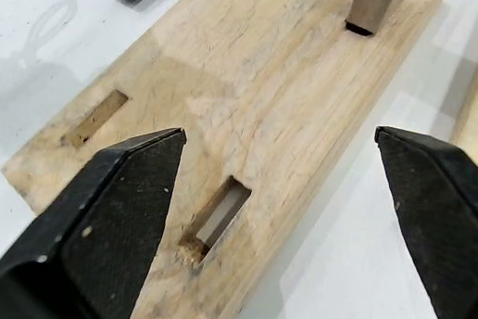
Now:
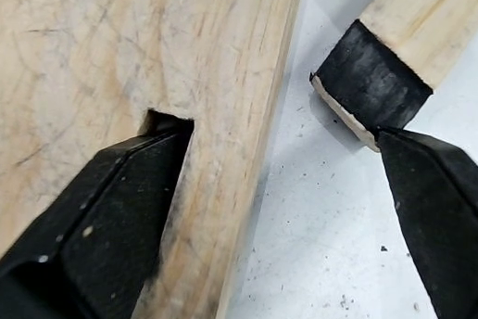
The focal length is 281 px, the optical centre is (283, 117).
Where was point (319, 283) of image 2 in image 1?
out of view
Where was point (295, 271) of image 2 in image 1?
out of view
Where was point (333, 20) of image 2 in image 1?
hidden
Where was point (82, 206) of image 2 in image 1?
on the gripper
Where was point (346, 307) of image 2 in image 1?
out of view
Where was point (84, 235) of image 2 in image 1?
on the gripper
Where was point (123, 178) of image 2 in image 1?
on the gripper
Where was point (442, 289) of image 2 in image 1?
on the gripper
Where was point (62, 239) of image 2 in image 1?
on the gripper
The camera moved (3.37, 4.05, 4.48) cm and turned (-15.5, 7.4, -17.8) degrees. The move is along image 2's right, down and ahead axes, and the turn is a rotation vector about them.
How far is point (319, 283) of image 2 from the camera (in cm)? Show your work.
Match in image 1: out of view, so can't triangulate
Depth by eye ≈ 9.8 cm
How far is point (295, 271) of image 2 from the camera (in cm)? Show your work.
Match in image 1: out of view, so can't triangulate
Depth by eye ≈ 9.8 cm
